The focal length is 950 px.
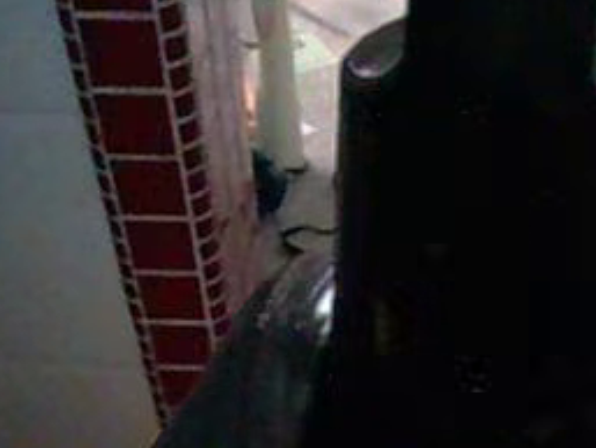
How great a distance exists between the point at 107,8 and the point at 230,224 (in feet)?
0.74

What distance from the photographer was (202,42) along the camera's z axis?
0.61 m

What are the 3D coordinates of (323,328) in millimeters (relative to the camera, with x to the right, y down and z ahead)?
(2, 8, 69)

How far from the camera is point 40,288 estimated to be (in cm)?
72.5

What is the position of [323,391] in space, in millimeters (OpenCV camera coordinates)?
(2, 12, 68)

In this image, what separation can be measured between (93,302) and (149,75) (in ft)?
0.71

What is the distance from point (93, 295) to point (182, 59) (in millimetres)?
224

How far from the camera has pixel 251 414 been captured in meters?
0.07

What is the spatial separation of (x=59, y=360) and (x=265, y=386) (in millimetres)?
743

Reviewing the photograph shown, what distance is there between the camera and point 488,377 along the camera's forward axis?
6.5 centimetres

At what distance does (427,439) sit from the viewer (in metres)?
0.07

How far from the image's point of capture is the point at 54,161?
639 millimetres

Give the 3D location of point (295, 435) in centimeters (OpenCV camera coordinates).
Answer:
(0.0, 1.4, 6.5)

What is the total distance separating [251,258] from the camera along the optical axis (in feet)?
2.76

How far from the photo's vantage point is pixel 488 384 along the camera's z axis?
0.07m

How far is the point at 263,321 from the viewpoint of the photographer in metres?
0.08
